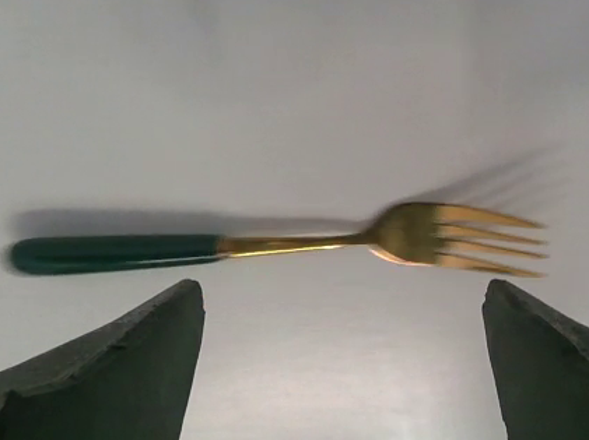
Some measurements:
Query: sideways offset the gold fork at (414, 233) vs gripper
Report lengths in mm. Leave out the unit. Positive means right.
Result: 26
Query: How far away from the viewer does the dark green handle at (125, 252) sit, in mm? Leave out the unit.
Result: 204
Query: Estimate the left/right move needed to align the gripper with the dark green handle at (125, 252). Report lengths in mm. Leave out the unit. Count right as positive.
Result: -81
